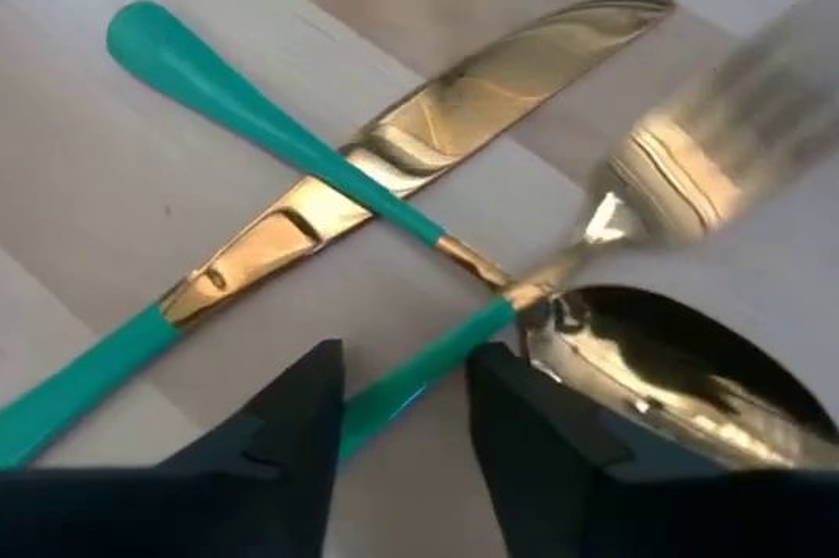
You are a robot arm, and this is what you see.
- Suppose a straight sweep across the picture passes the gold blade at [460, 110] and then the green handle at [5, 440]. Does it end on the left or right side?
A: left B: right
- A
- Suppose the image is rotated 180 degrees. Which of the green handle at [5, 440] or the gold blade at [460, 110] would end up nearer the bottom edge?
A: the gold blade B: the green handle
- A
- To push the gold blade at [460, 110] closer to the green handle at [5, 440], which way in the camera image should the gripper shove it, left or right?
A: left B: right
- A
